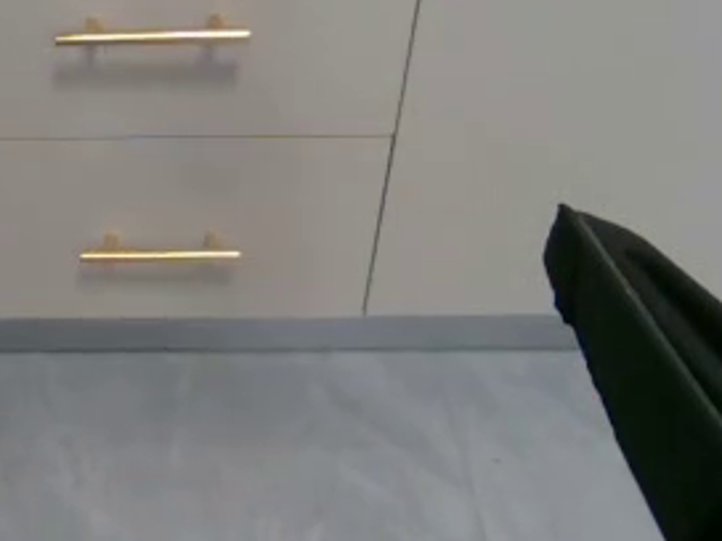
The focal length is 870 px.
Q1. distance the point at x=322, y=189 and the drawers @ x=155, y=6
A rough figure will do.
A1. 25 cm

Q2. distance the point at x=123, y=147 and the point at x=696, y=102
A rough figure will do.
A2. 51 cm

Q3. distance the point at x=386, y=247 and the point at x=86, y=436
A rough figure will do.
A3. 36 cm

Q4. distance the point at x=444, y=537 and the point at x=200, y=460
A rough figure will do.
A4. 24 cm

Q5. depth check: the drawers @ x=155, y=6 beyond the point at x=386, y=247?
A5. No

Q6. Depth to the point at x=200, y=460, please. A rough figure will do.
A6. 87 cm

